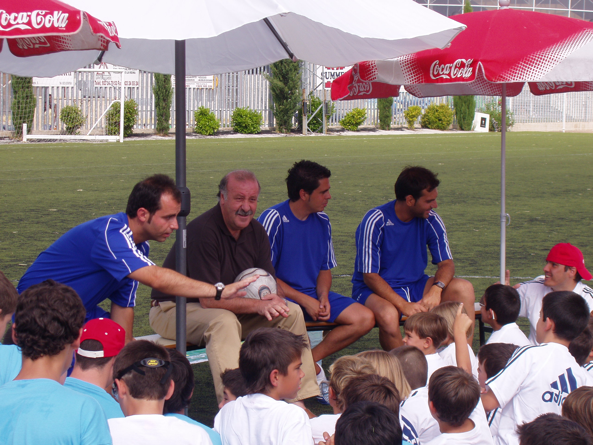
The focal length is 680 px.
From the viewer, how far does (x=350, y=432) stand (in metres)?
2.14

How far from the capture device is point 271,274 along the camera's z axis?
14.4ft

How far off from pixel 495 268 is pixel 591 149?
66.5 feet

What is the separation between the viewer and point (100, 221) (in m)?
3.47

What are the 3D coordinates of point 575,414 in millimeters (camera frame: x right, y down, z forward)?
(1047, 721, 2553)

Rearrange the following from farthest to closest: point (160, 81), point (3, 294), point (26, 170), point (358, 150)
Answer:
1. point (160, 81)
2. point (358, 150)
3. point (26, 170)
4. point (3, 294)

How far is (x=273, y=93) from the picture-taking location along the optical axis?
1350 inches

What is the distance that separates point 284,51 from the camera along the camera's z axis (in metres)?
5.39

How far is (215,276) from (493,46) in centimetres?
212

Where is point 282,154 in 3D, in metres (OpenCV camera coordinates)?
(-0.44, -2.12, 21.17)

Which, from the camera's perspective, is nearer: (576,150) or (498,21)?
(498,21)

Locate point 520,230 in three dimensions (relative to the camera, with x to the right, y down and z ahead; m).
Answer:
(3.16, 0.12, 9.59)

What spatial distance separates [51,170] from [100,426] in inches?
583

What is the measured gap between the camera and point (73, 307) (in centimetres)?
219

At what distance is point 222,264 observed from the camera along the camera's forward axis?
4.22m

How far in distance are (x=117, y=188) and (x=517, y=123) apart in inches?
1477

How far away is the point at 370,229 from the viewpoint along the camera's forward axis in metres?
4.85

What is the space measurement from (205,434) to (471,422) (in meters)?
1.04

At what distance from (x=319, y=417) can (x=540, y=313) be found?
1334mm

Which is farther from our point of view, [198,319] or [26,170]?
[26,170]

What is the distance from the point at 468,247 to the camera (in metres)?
8.46

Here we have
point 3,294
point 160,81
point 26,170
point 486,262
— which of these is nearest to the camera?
point 3,294

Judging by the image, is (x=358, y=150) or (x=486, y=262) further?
(x=358, y=150)
